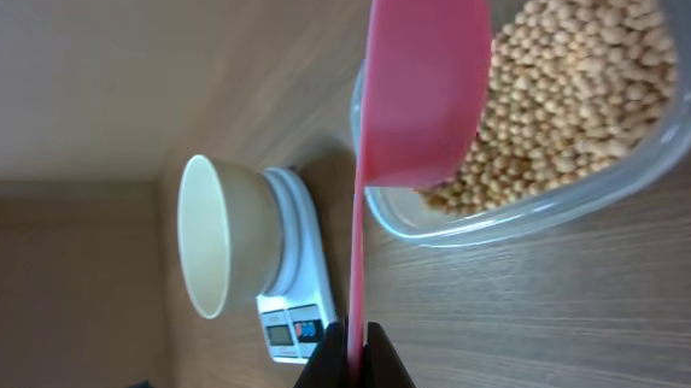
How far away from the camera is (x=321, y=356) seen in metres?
0.073

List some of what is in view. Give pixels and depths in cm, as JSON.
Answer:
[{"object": "scoop", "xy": [427, 90], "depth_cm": 10.9}, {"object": "bowl", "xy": [210, 234], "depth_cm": 48.2}]

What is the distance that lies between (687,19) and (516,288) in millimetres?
161

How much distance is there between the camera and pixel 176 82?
71.2 centimetres

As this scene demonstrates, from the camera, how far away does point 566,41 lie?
17.1 centimetres

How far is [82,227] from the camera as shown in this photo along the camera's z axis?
101.7 cm

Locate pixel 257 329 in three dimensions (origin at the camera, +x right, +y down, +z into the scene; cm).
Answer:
(-12.5, 19.4, 55.8)

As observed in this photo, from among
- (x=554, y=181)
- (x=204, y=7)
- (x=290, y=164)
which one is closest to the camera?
(x=554, y=181)

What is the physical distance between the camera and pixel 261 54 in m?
0.523

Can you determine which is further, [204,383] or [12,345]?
[12,345]

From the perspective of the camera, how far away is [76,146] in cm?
86.1

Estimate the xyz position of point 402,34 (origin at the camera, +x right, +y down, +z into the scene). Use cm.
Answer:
(1.5, -4.3, 10.5)

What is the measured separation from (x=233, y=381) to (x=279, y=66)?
0.503 meters

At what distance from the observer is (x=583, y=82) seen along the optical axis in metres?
0.165

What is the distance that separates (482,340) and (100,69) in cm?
68.7

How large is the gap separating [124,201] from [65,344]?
0.373m

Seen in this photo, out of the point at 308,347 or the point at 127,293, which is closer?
the point at 308,347

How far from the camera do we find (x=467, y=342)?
0.263m
